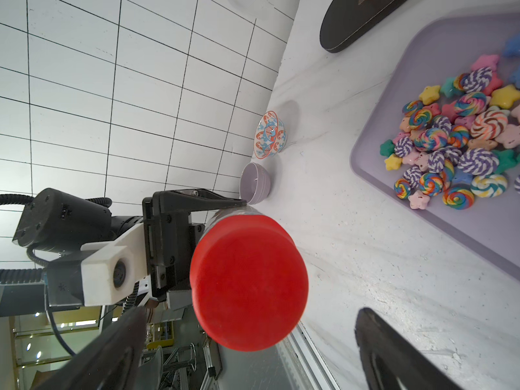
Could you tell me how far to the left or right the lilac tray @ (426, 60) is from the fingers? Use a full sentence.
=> With respect to the gripper tips, the lateral displacement of the lilac tray @ (426, 60) is 0.247 metres to the right.
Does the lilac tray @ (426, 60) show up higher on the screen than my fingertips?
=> Yes.
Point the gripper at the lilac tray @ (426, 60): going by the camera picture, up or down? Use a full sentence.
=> To point straight at the lilac tray @ (426, 60), the robot's hand shifts in its camera picture up.
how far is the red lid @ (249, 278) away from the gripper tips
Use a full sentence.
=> The straight-line distance between the gripper tips and the red lid @ (249, 278) is 0.020 metres.
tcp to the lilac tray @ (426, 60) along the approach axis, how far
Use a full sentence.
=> The lilac tray @ (426, 60) lies ahead of the gripper tips, along the gripper axis, by 0.294 metres.
